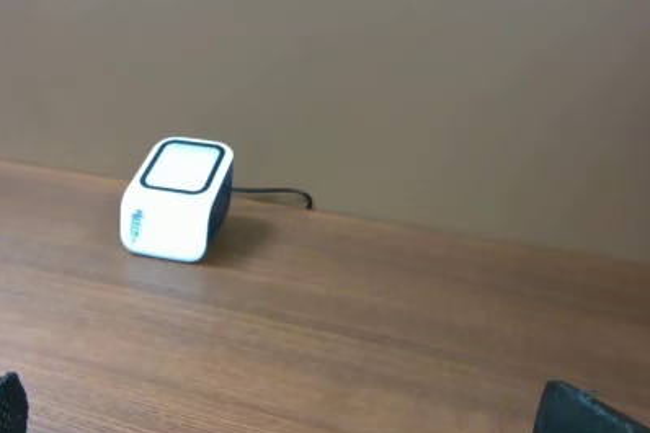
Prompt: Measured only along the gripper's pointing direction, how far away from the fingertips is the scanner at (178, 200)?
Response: About 387 mm along the axis.

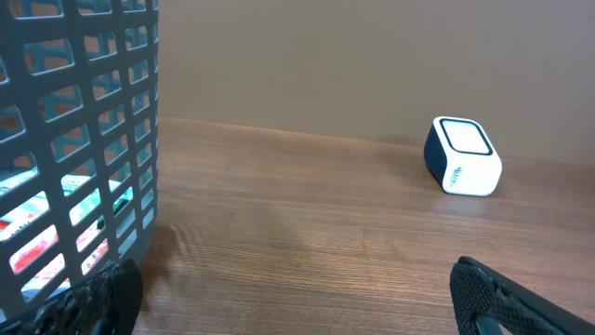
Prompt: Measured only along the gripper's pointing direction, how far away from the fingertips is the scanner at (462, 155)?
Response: About 350 mm along the axis.

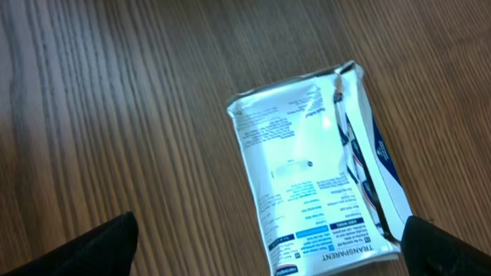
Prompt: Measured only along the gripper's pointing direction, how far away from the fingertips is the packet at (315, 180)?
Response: About 59 mm along the axis.

